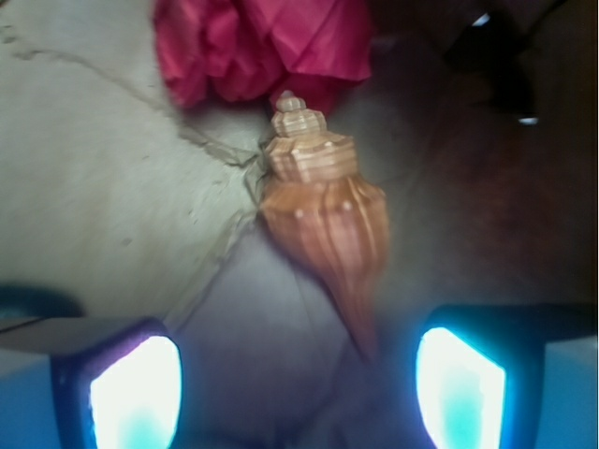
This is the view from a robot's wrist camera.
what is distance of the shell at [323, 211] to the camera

3.0 in

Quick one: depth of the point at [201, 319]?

3.8 in

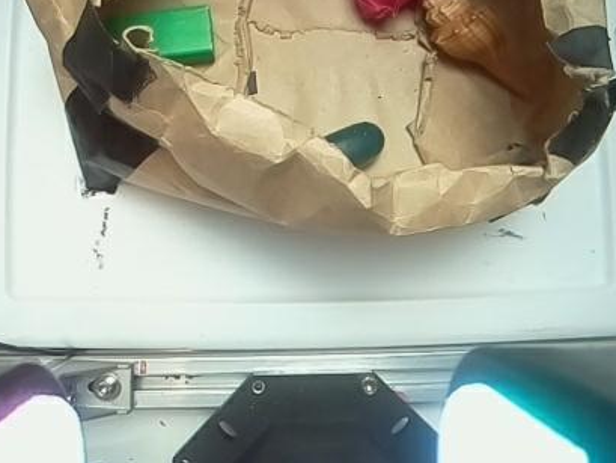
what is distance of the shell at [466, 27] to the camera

11.1 in

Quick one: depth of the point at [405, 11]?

12.2 in

